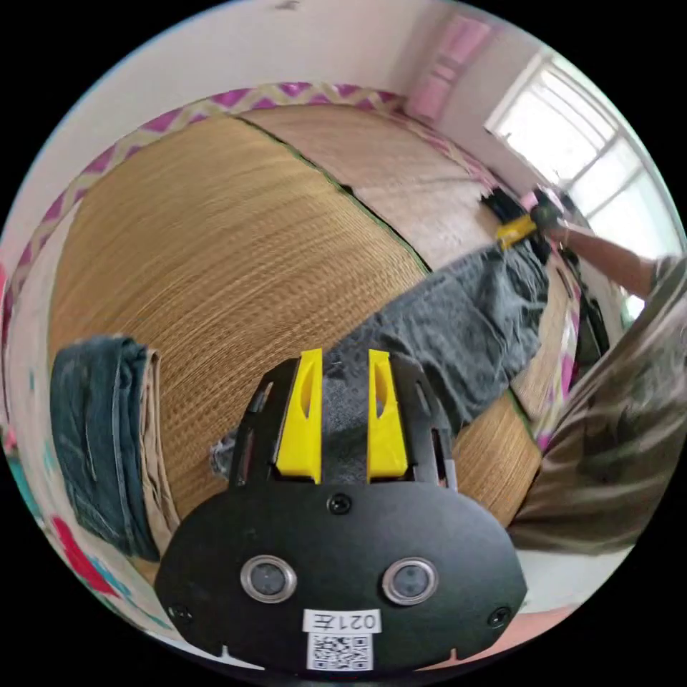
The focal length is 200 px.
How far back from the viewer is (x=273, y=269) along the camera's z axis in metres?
0.330

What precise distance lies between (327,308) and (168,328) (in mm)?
283

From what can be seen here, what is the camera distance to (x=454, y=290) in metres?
0.401

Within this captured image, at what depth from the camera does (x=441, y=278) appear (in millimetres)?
406

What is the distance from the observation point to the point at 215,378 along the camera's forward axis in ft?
0.874

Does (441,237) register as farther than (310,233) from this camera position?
Yes

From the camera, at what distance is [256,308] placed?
30.6 cm

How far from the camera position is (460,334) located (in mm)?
361

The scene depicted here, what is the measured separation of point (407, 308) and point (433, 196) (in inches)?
20.92

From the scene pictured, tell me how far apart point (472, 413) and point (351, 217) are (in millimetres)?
480

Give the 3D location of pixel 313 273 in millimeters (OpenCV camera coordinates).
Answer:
(-58, -135, 345)

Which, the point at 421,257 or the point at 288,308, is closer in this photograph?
the point at 288,308

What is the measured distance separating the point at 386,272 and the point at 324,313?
0.523 feet

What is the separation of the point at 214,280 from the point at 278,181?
1.085 feet

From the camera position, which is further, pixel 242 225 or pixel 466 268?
pixel 466 268

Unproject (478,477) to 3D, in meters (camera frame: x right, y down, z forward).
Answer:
(0.254, 0.246, 0.290)

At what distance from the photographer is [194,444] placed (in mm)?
234

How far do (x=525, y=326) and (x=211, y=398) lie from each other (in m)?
0.742

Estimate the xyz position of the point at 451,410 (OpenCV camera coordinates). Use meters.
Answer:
(0.177, 0.102, 0.303)

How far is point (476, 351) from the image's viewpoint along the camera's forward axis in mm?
354

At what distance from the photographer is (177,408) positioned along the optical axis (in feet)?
0.787
